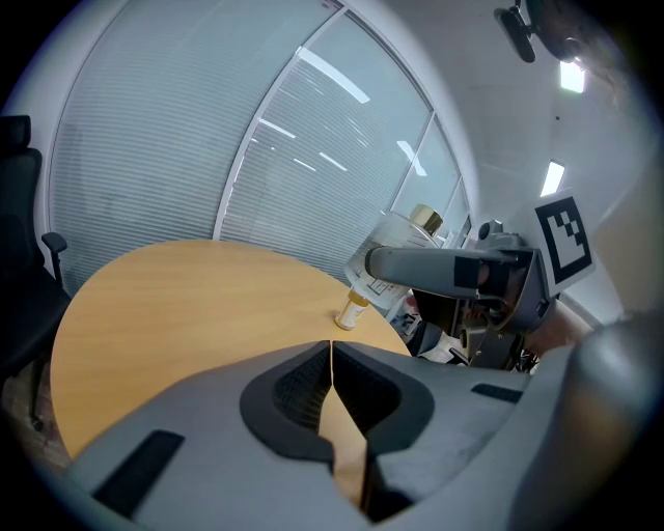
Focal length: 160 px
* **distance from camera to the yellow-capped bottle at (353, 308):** 45.6 centimeters
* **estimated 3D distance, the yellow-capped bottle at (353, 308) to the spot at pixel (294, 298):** 20.6 centimeters
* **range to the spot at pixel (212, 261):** 48.9 centimeters
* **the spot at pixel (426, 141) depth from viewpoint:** 103.1 centimeters
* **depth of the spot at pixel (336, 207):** 95.7 centimeters
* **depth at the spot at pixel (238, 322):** 32.7 centimeters
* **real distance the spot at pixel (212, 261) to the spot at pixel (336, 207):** 75.1 centimeters
